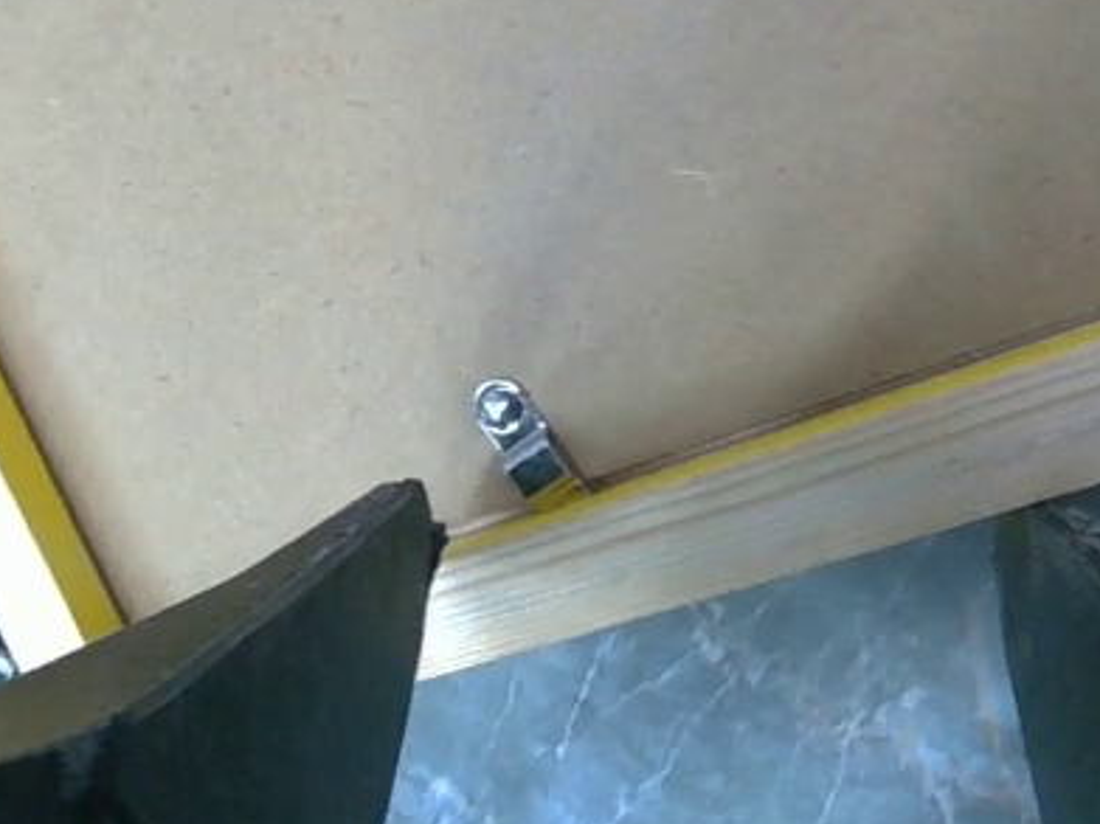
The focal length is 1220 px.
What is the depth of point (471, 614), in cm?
17.3
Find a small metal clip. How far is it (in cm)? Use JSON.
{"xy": [507, 420], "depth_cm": 16.9}
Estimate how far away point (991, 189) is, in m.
0.14
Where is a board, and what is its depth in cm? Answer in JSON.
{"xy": [673, 57], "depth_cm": 15.2}
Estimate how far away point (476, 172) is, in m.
0.16
